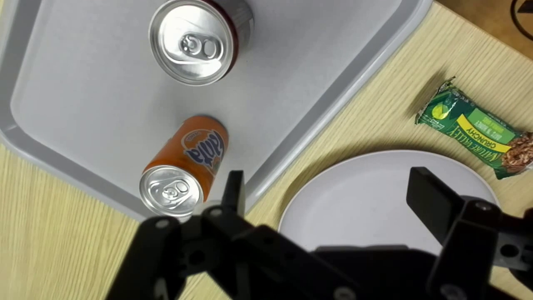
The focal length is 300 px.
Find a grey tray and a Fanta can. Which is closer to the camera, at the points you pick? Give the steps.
Grey tray: at (95, 107), depth ≈ 33.3 cm
Fanta can: at (180, 171), depth ≈ 23.9 cm
Depths: 23.9 < 33.3
Closer to the camera: Fanta can
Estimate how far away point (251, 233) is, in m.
0.094
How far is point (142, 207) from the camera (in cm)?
38.7
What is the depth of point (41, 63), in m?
0.315
